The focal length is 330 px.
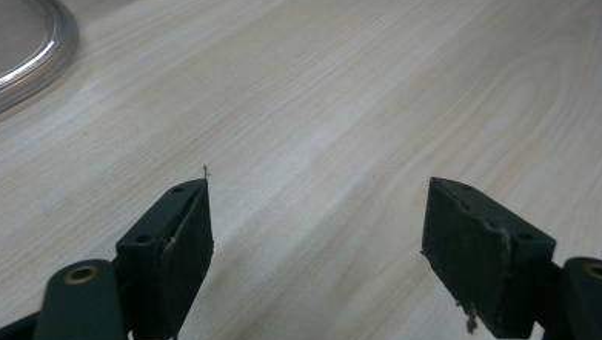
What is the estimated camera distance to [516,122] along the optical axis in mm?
163

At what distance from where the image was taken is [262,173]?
0.446 feet

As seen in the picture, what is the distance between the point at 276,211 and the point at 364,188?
0.04 meters

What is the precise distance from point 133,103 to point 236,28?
0.07 m

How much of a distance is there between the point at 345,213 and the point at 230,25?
0.12m

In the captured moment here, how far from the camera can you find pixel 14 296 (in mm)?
105

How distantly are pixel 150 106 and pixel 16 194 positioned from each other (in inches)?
2.38

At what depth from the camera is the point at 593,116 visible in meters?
0.17

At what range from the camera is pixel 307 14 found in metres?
0.18

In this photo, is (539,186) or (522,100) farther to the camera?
(522,100)

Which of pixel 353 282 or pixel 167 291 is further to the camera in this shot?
pixel 353 282

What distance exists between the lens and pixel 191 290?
80mm

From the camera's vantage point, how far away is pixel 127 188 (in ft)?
0.42

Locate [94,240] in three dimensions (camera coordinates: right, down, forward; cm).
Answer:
(-7.4, 2.5, 11.6)

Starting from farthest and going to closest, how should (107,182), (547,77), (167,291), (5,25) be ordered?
1. (547,77)
2. (5,25)
3. (107,182)
4. (167,291)

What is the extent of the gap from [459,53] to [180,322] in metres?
0.18

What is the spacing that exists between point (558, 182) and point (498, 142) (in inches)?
1.16

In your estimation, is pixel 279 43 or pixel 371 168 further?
pixel 279 43

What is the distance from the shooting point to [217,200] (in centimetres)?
12.8

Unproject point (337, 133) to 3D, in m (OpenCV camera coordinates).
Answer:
(0.016, -0.016, 0.149)

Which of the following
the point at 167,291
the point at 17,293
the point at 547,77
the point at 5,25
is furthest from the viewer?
the point at 547,77

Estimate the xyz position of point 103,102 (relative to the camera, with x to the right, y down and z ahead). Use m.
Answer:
(-0.088, -0.030, 0.145)

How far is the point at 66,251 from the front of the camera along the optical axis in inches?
4.48
